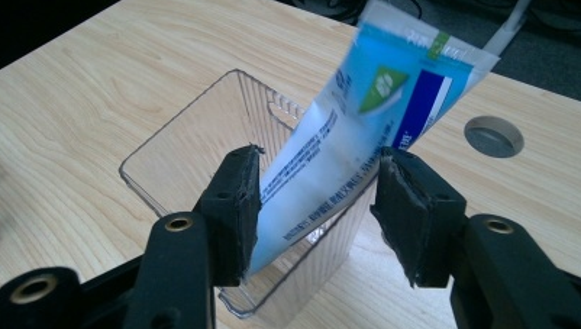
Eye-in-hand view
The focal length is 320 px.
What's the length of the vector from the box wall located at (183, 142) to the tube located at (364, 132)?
It comes to 125 millimeters.

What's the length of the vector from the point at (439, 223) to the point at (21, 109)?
It comes to 462 millimeters.

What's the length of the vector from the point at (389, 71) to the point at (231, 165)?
It comes to 61 millimeters.

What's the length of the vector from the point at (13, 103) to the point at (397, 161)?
It comes to 463 millimeters.

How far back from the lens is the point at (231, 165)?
The camera is 93 millimeters from the point at (231, 165).

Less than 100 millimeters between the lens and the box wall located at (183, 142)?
No

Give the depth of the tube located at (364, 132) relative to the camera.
The depth is 100 millimeters.

